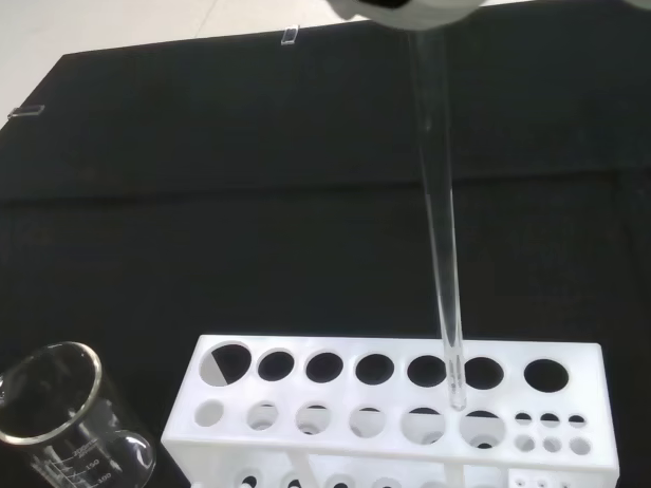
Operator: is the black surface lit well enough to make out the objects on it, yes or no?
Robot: yes
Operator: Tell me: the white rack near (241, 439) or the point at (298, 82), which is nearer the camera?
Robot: The white rack near (241, 439) is nearer.
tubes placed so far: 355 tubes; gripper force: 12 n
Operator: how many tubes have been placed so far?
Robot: 355 tubes have been placed so far.
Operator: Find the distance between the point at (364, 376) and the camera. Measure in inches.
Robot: 15.5 inches.
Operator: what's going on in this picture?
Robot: a clear glass tube is held upright over a white plastic rack with round holes, with a glass beaker off to the left on a black surface.
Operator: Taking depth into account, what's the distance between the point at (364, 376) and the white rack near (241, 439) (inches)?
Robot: It comes to 3.5 inches.
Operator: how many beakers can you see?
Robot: there is one beaker.
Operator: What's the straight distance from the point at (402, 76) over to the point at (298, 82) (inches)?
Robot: Somewhere around 4.9 inches.
